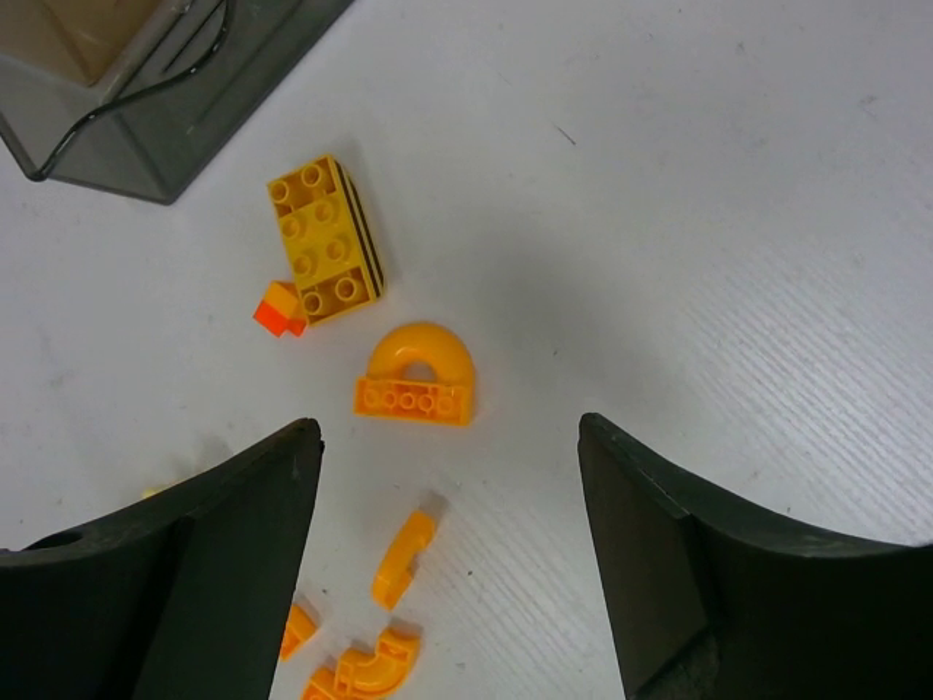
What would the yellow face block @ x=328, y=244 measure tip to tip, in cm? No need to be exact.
6 cm
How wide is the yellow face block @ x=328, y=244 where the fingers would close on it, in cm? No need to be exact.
3 cm
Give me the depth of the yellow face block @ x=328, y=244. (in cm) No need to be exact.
22 cm
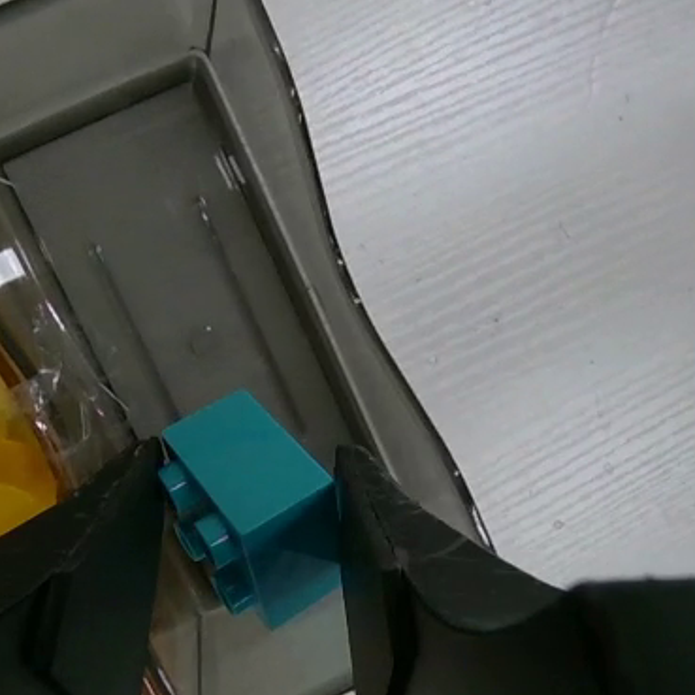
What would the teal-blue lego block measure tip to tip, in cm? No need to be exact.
4 cm
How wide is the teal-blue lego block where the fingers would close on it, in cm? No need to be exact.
3 cm
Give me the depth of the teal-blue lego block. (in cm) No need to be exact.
13 cm
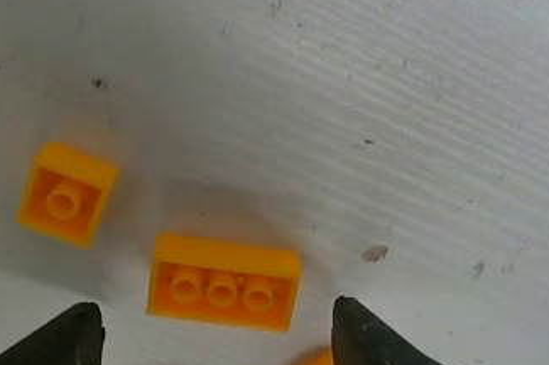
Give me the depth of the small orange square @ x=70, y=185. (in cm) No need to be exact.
13 cm
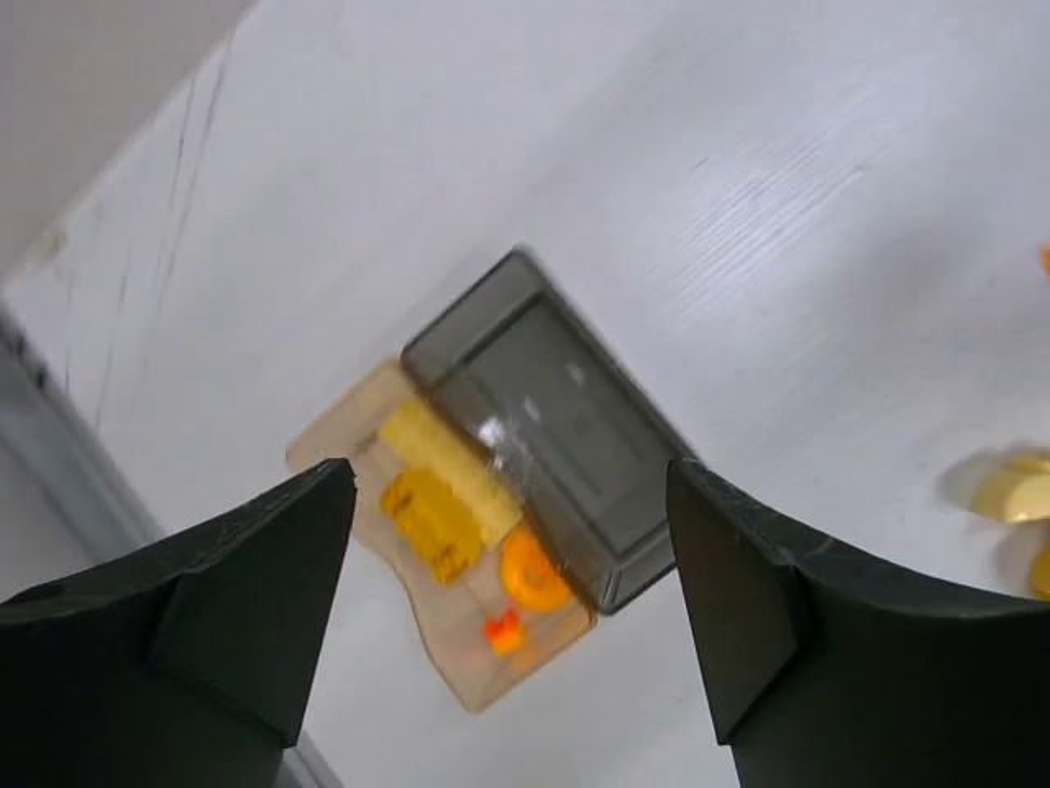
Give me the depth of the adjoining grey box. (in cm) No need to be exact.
37 cm
